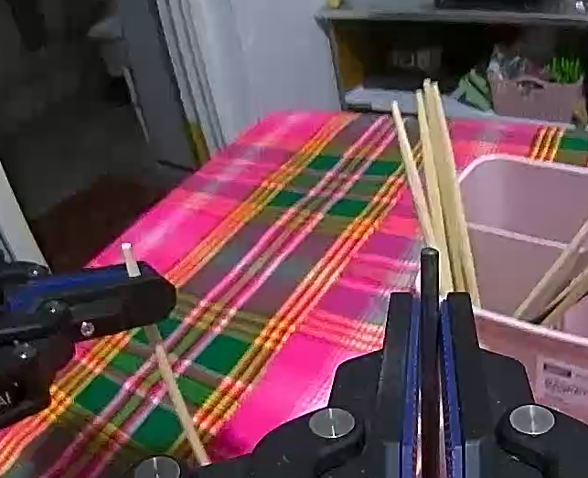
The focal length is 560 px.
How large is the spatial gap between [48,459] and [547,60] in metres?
1.20

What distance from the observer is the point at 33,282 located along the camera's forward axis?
192 mm

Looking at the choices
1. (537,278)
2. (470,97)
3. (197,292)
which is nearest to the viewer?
(537,278)

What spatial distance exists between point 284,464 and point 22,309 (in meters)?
0.14

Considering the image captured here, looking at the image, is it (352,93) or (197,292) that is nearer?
(197,292)

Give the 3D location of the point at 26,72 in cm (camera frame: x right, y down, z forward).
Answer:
(-152.7, -84.1, 277.6)

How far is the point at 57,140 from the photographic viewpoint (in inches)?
115.83

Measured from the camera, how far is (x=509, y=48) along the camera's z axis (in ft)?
3.94

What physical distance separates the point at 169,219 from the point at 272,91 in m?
0.82

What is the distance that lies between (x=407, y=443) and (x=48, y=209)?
100.29 inches

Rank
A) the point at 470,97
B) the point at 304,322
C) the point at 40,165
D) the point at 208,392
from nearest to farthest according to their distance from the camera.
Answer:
the point at 208,392, the point at 304,322, the point at 470,97, the point at 40,165

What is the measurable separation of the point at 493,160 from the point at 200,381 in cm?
26.2

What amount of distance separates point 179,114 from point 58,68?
56.81 inches

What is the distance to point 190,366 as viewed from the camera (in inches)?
16.77

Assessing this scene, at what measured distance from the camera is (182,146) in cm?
203.0

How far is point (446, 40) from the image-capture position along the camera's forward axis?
1.38m

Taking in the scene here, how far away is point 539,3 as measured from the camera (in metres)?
1.06

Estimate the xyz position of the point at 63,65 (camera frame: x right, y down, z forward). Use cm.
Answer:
(-134.9, -91.7, 290.7)

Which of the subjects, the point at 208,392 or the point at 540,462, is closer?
the point at 540,462

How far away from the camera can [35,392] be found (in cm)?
14.7

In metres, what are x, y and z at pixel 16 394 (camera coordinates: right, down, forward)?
(-0.079, 0.044, 0.141)

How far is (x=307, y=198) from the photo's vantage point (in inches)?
23.10

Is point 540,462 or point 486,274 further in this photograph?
point 486,274
